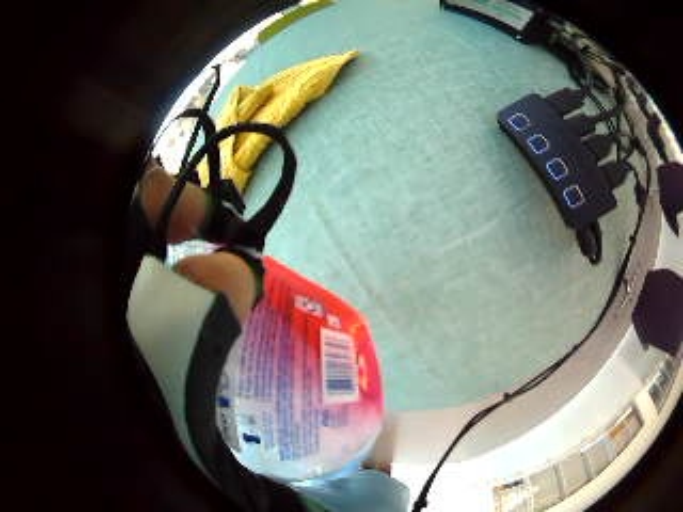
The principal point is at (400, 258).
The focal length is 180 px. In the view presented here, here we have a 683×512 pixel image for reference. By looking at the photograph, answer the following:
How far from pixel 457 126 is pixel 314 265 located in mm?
171

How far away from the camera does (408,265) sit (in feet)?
0.46

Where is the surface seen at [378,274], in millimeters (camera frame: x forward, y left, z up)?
(146, 18, -13)

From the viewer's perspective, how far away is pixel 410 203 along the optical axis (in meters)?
0.13

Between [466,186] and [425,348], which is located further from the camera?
[425,348]

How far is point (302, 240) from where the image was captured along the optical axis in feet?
0.48

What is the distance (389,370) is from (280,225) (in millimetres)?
192

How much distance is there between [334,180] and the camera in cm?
12.9

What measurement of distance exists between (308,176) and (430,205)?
0.360ft

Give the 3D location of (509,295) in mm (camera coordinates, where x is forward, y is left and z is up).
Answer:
(138, -99, -34)

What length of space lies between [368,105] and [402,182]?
77 millimetres

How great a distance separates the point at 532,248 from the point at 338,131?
7.68 inches

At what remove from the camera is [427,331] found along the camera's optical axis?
15.5 centimetres

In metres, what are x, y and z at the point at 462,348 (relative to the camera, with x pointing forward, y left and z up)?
(0.156, -0.063, -0.092)

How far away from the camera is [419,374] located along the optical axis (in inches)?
6.46

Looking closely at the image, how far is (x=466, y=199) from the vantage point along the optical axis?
11.9cm

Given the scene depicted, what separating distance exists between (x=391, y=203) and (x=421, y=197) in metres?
0.02

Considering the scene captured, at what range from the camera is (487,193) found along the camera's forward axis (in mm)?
116

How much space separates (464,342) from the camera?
15.4 cm
